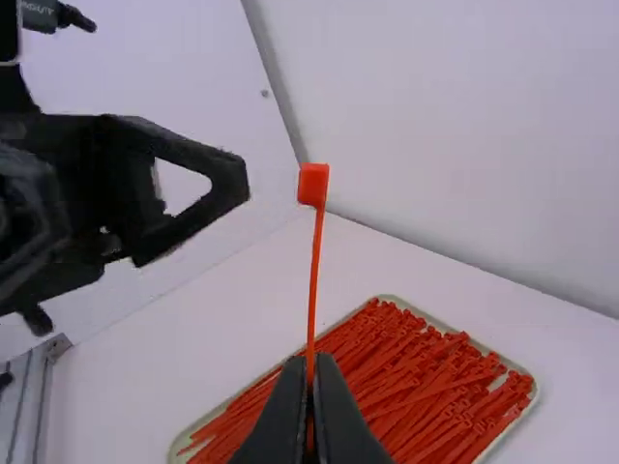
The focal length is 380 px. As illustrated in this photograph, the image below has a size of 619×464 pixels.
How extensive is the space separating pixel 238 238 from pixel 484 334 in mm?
583

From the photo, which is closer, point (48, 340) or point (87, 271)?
point (87, 271)

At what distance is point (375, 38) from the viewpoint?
575mm

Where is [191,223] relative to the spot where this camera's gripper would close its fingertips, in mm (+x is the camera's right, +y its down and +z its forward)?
(-48, -40, 57)

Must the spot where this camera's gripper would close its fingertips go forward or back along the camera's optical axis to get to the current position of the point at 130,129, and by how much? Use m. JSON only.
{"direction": "forward", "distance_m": 0.059}

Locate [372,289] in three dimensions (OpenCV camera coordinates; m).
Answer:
(0.103, 0.088, 0.629)

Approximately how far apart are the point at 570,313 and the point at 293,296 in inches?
16.23

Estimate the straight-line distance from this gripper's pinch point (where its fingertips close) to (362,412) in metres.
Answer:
0.37

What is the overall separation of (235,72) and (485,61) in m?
0.53

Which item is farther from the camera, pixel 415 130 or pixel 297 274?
pixel 297 274

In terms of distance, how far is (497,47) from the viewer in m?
0.43

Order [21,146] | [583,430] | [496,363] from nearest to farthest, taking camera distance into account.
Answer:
[21,146], [583,430], [496,363]

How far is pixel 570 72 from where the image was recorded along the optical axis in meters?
0.38

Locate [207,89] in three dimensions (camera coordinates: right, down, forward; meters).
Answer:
(-0.214, -0.304, 0.781)

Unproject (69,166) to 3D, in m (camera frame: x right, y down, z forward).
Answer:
(-0.099, -0.029, 0.154)

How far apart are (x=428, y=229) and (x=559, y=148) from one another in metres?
0.28

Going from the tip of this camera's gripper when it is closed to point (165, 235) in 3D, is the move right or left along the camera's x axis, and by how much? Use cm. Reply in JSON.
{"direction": "left", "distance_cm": 6.2}

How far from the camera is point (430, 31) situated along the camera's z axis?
49.3 centimetres

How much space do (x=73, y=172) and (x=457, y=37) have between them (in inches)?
18.64

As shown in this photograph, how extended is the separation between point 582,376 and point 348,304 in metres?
0.32

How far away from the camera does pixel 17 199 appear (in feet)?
0.45

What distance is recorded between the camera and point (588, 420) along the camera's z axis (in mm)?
360

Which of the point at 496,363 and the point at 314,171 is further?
the point at 496,363

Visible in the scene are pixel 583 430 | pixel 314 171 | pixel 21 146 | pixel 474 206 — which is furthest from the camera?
pixel 474 206

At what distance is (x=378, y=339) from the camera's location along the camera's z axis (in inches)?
19.73

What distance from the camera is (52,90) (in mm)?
647

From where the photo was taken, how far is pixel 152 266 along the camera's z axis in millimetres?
808
